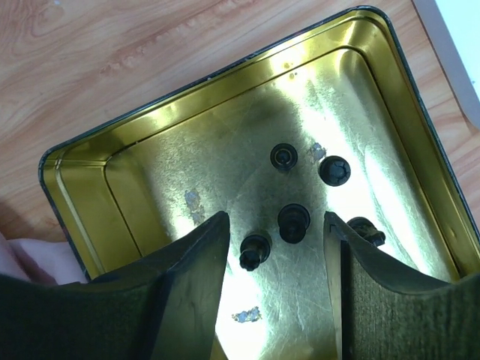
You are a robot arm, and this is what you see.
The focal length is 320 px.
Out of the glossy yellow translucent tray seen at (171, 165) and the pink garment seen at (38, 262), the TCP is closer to the glossy yellow translucent tray.
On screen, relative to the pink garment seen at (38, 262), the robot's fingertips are higher.
